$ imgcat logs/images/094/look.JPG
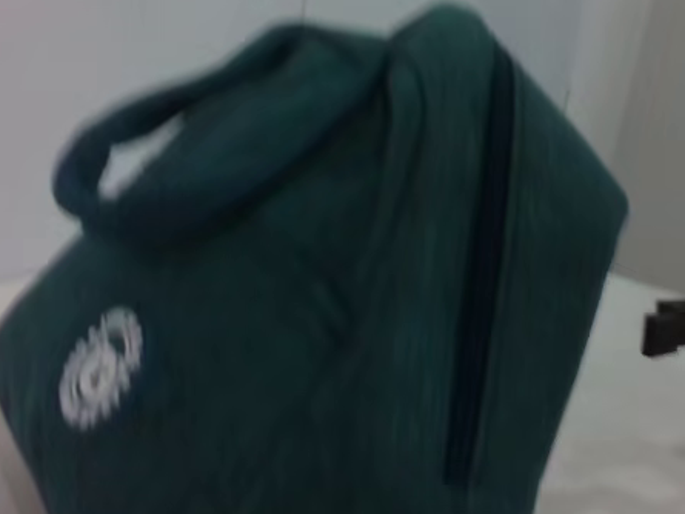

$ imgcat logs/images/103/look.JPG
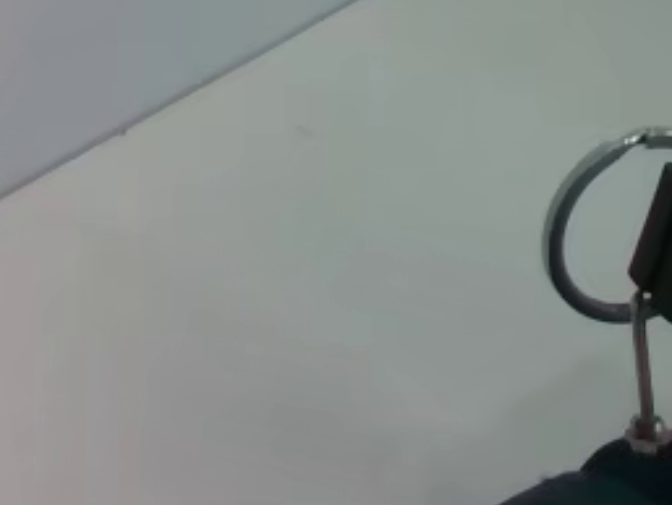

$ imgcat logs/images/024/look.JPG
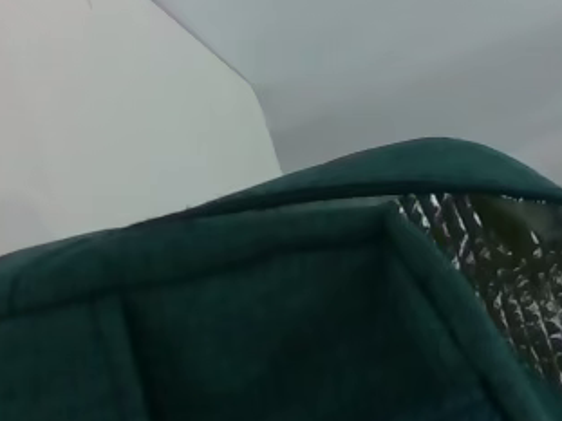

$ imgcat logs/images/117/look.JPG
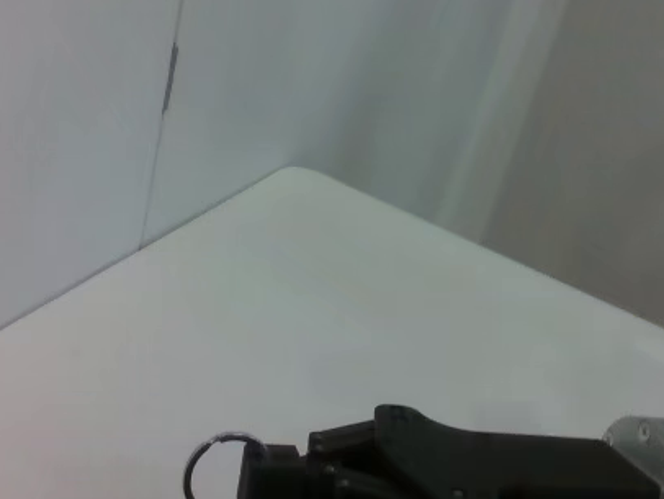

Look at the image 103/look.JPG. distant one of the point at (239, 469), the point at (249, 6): The point at (249, 6).
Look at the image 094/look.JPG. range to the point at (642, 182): 1556 mm.
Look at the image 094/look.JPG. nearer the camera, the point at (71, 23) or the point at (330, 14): The point at (71, 23).
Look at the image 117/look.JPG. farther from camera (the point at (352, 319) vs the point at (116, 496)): The point at (352, 319).
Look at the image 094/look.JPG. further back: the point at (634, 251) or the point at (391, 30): The point at (634, 251).
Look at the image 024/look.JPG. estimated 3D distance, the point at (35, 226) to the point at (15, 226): 18 mm.
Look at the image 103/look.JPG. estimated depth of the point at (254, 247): 537 mm.
